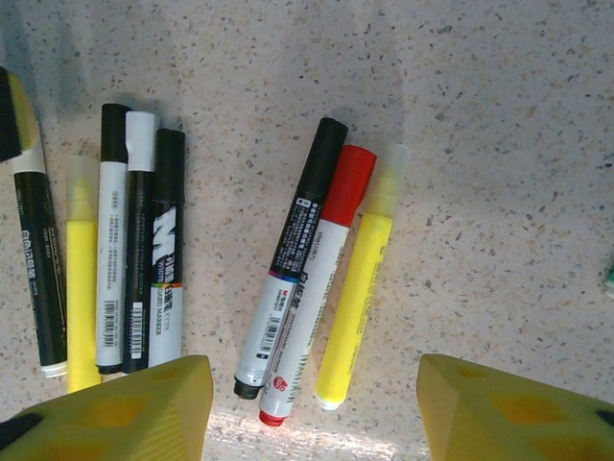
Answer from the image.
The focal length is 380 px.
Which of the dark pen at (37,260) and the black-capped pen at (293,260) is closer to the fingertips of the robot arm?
the black-capped pen
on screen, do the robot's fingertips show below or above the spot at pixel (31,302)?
below
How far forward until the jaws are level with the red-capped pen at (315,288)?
3.3 inches
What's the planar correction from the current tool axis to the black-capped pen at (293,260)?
left: 0.4 inches and down: 0.8 inches
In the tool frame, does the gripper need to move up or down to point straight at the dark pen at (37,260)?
down
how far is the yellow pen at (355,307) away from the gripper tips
3.5 inches
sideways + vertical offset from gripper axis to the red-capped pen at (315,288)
right: 0.1 inches and down: 1.2 inches
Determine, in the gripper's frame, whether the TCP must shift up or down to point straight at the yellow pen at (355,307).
down
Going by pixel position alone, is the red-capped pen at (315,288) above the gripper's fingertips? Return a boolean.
true
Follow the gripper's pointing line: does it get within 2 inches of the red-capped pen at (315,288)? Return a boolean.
true
